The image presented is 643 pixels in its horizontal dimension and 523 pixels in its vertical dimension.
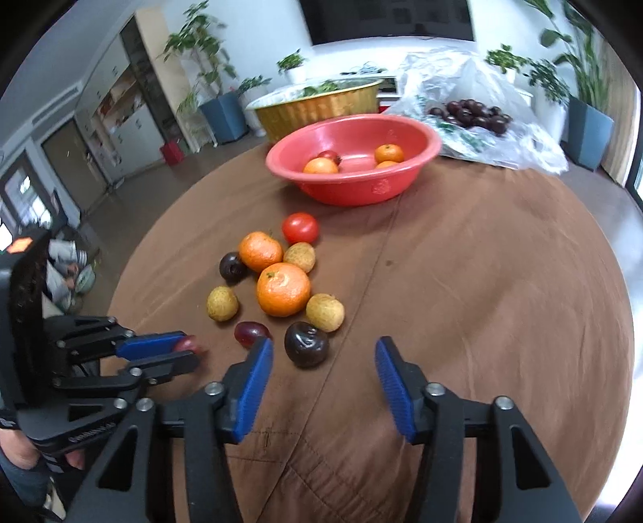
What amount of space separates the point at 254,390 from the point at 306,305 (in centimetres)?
9.2

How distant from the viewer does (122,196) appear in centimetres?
246.7

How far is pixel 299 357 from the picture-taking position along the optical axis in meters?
0.143

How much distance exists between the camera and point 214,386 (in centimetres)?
7.8

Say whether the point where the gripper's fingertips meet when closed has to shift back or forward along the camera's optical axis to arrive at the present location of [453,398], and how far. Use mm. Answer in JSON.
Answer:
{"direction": "back", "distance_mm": 62}

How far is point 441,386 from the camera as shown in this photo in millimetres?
74

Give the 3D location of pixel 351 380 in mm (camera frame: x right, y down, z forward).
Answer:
(18, 62, 143)

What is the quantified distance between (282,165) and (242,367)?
22.1cm

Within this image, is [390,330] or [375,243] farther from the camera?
[375,243]

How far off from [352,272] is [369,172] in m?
0.081

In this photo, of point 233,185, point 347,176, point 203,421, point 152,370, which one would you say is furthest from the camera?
point 233,185

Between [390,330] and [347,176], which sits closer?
[390,330]

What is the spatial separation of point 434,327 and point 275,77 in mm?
2407

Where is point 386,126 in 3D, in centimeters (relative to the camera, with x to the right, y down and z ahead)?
(8.5, -20.6, 27.8)

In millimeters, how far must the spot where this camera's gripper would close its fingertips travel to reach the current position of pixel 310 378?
35

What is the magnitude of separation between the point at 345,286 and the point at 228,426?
139 millimetres

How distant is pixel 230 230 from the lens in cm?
27.2

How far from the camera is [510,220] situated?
193 millimetres

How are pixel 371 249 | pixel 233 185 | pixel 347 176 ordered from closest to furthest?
pixel 347 176 → pixel 371 249 → pixel 233 185

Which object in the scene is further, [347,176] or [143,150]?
[143,150]

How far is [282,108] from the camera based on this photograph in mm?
290

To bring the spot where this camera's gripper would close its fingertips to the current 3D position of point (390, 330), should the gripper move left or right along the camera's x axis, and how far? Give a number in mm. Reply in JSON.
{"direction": "right", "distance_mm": 44}

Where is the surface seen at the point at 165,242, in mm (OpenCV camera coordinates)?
(-229, -54, 303)

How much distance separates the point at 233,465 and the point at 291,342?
0.095 meters

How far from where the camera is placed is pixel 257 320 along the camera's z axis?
18.6 centimetres

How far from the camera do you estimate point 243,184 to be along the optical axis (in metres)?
0.345

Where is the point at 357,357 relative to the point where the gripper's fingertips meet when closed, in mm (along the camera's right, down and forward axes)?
(21, 14, 23)
